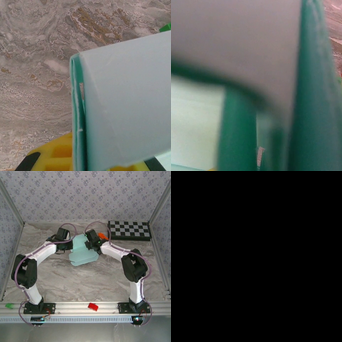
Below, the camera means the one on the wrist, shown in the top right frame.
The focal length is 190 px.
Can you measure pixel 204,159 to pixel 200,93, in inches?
2.6 in
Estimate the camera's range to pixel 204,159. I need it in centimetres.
16.8 cm
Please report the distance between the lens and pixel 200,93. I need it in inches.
5.4 in
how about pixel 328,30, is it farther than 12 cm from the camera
yep
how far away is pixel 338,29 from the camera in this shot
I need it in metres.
0.256 m
